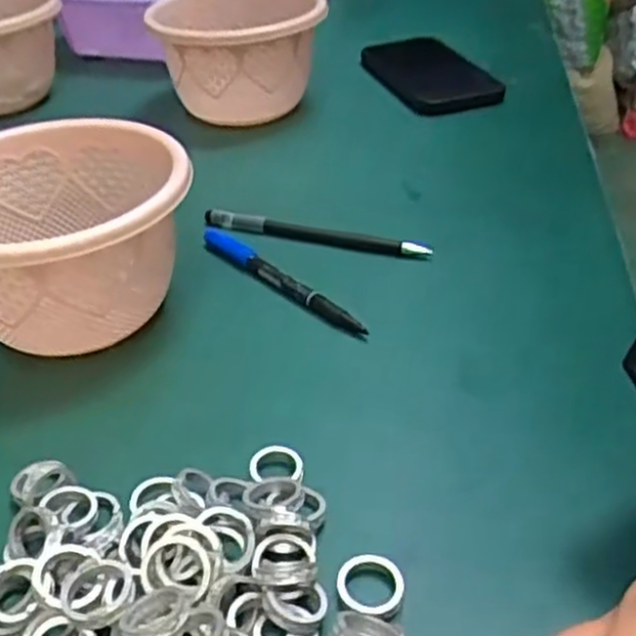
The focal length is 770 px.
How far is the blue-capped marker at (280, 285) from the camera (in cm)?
46.7
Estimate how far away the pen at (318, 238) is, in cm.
50.6
